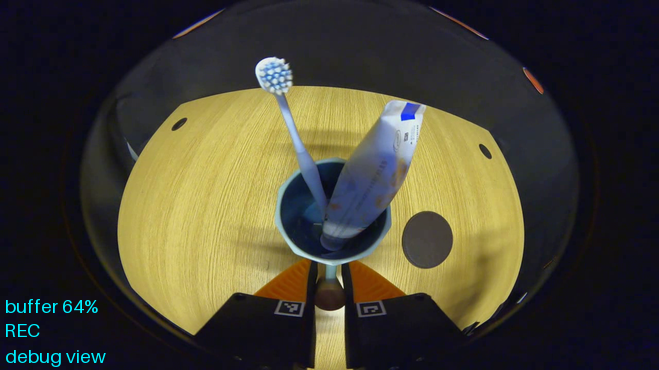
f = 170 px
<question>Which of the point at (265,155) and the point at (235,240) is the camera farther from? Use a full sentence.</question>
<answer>Ranking the point at (265,155) and the point at (235,240) by depth, the farther comes out as the point at (265,155).</answer>
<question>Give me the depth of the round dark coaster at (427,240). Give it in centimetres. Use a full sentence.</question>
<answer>From the lens, the round dark coaster at (427,240) is about 21.4cm away.</answer>
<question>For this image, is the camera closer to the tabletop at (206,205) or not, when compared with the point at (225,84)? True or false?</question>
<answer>True.</answer>
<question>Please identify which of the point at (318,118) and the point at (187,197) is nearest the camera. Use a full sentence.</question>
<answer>Comparing the point at (318,118) with the point at (187,197), the nearer to the camera is the point at (187,197).</answer>
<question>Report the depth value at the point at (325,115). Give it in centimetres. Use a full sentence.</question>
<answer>The camera sees the point at (325,115) at a depth of 30.5cm.</answer>
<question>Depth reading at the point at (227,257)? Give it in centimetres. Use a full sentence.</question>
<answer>Looking through the camera, the point at (227,257) is about 18.8cm away.</answer>
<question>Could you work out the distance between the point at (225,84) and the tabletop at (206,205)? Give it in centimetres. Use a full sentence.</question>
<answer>The Euclidean distance from the point at (225,84) to the tabletop at (206,205) measures 35.4cm.</answer>
